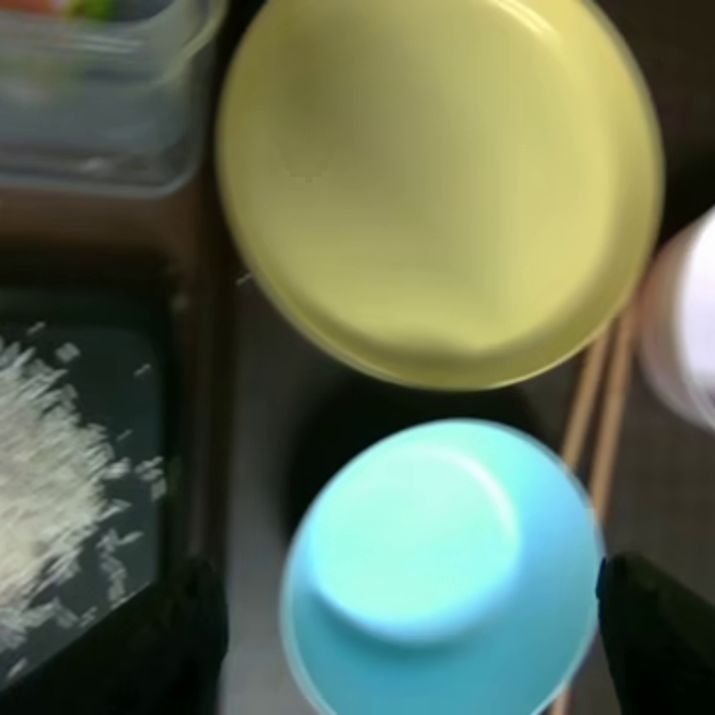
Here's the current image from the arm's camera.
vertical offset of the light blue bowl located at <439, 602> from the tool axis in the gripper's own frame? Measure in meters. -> down 0.142 m
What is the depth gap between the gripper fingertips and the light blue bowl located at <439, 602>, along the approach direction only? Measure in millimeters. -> 130 mm
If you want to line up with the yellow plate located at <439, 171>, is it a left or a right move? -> right
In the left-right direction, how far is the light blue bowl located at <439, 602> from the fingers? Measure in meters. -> right 0.014 m
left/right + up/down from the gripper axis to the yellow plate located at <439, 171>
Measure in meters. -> right 0.014 m and up 0.022 m
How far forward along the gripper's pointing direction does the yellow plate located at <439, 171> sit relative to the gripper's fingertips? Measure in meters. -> 0.212 m
